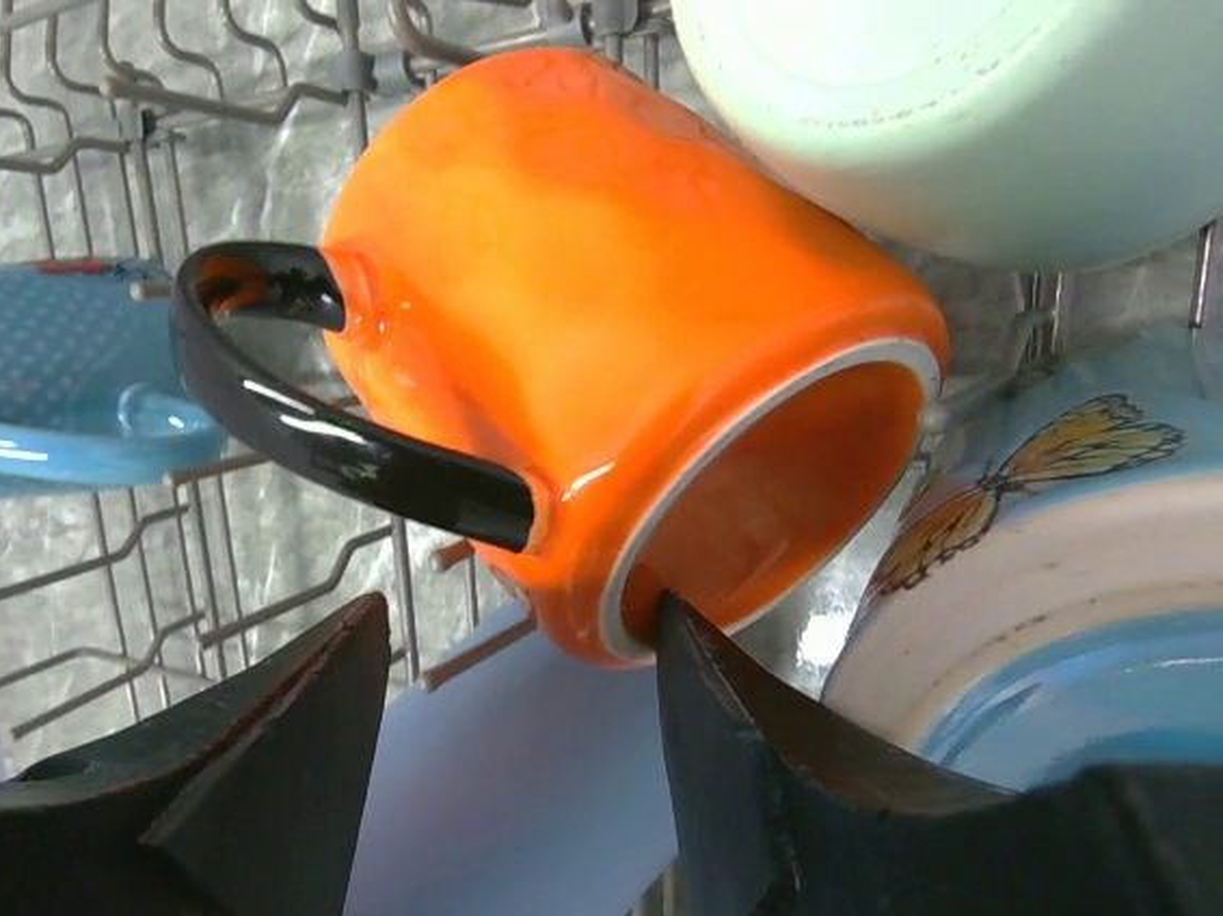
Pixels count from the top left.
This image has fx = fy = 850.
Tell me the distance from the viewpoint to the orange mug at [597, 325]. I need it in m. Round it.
The depth is 0.12 meters.

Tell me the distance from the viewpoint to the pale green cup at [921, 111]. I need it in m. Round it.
The depth is 0.08 meters.

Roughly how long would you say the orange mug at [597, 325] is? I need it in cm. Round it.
Estimated 11 centimeters.

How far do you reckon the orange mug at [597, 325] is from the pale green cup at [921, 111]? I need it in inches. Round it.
It comes to 2 inches.

